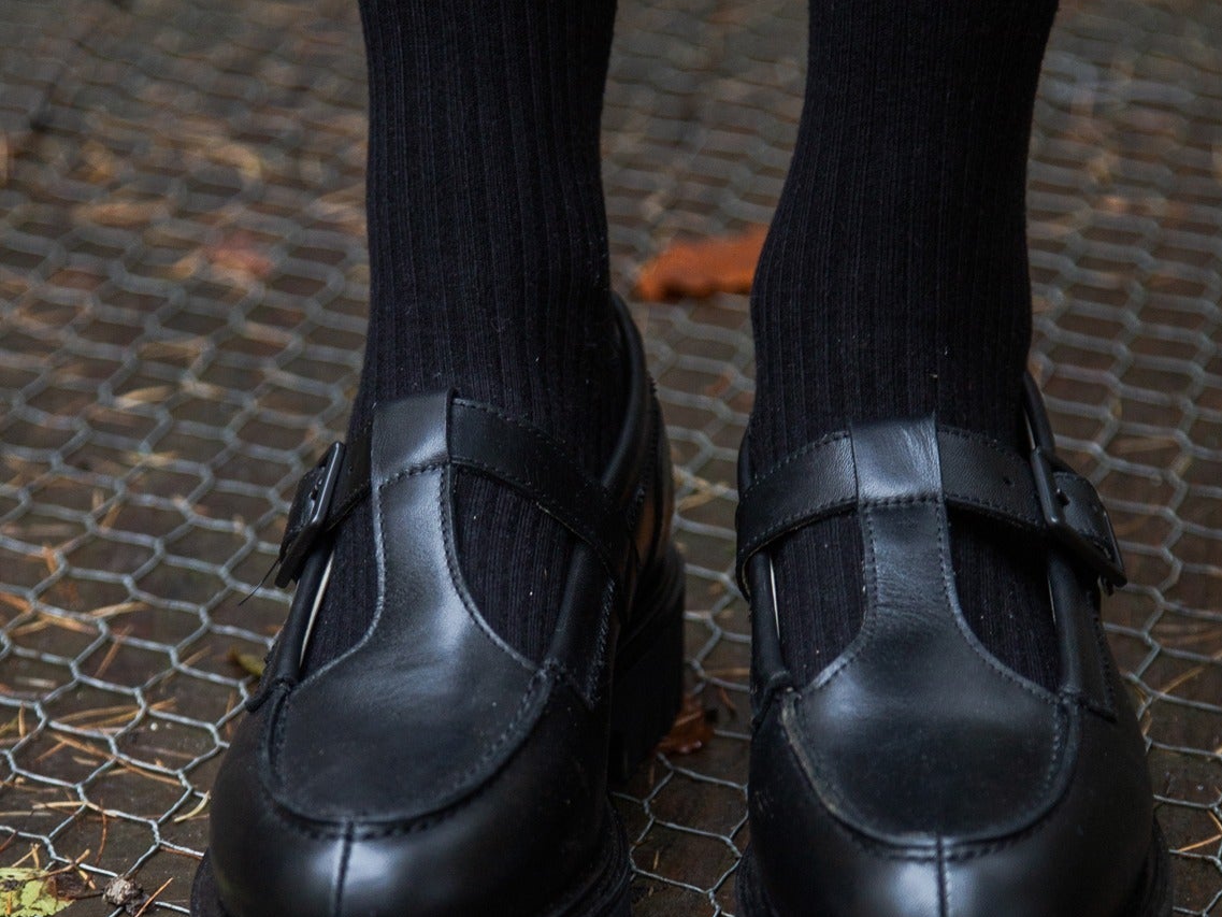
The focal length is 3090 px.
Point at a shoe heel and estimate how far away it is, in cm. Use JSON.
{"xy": [648, 675], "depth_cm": 86.3}
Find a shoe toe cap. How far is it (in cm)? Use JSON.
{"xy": [954, 863], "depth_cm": 71.6}
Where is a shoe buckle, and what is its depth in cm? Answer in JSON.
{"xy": [307, 515], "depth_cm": 80.4}
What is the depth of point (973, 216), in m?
0.799
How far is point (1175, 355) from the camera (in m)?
1.114
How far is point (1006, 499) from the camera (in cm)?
78.4
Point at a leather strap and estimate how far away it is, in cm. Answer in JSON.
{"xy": [929, 478], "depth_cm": 77.8}
